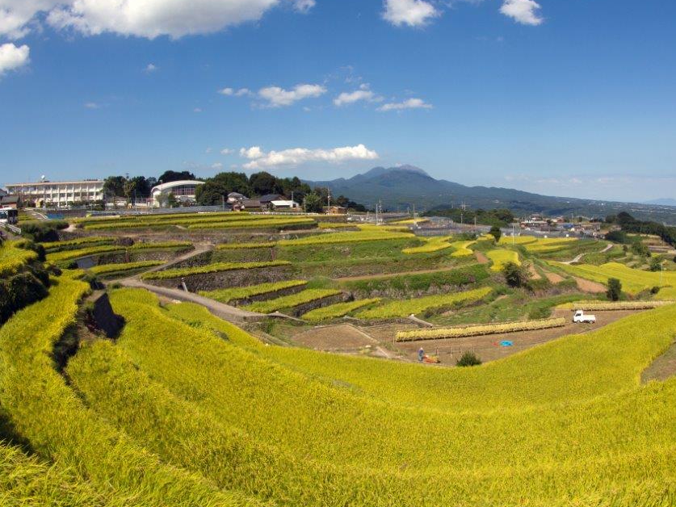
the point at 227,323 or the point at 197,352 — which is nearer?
the point at 197,352

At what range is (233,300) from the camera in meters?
31.8

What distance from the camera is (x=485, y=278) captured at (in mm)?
39810

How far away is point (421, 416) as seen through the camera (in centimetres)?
1095

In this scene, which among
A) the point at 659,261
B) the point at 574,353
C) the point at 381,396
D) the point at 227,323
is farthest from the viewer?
the point at 659,261

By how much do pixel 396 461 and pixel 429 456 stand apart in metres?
0.59

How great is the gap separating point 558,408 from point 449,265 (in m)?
30.8

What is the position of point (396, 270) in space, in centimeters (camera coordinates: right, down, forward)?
(447, 132, 3919)

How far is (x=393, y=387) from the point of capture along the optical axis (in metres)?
14.7

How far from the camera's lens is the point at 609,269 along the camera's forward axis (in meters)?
54.5

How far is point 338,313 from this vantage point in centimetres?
3220

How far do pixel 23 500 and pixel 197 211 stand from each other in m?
58.8

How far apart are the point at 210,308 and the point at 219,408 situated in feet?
58.9

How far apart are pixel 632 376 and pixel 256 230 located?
121 ft

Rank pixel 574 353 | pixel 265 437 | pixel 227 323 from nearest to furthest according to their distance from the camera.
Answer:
1. pixel 265 437
2. pixel 574 353
3. pixel 227 323

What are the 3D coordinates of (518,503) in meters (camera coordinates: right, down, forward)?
(2.36, 3.27, 6.67)

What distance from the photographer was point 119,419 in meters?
8.83

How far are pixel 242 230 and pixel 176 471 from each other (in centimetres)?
4095

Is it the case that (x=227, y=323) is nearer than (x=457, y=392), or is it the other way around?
(x=457, y=392)

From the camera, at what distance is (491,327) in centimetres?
2678

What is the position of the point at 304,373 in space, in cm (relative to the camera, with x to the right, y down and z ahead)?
(-77, 300, 1336)

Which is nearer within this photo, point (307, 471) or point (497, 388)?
point (307, 471)

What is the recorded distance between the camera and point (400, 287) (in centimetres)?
3703
